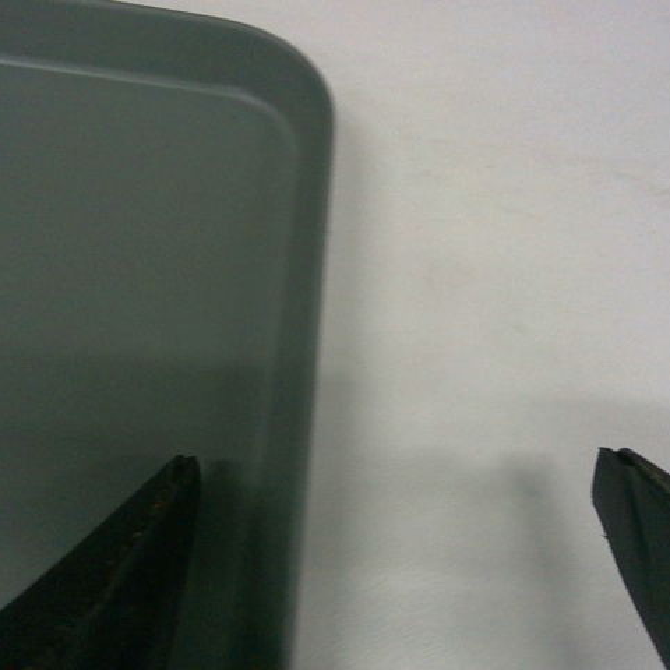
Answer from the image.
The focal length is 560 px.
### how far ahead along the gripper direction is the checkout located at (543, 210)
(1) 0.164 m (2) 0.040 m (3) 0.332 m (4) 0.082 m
4

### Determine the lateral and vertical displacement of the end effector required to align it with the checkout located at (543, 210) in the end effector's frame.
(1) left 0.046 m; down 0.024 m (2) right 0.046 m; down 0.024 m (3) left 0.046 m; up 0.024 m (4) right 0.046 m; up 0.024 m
4

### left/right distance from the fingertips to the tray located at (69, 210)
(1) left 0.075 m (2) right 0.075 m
1

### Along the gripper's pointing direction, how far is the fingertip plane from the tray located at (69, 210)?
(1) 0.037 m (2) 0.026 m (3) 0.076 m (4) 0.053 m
4

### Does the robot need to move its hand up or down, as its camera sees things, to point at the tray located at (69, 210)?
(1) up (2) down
1

